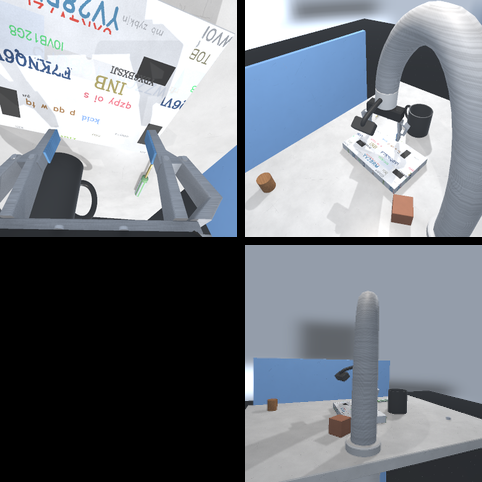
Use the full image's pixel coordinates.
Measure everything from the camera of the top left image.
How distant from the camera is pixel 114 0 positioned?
84mm

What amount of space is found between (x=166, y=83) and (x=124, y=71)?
0.04 m

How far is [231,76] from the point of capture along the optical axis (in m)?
0.15

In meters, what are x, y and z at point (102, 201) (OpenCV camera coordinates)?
(-0.042, 0.221, 0.329)

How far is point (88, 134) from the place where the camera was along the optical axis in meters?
0.15

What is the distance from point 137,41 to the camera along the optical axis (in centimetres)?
9.9

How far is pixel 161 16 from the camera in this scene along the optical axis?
91 millimetres

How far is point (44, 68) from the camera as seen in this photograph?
104 mm

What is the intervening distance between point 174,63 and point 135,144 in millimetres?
103

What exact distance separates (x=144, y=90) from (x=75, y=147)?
0.483 feet

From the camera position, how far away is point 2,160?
211 millimetres

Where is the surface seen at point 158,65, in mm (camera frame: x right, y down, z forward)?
(35, -46, 111)

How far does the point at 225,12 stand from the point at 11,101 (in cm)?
21.6

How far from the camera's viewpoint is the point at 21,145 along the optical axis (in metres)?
0.19

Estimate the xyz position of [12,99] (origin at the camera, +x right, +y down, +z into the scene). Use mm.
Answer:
(-107, -19, 119)

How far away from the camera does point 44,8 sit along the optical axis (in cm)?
8.2

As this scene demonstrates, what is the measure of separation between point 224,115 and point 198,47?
12.3 centimetres

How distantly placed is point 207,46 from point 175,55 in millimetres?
25
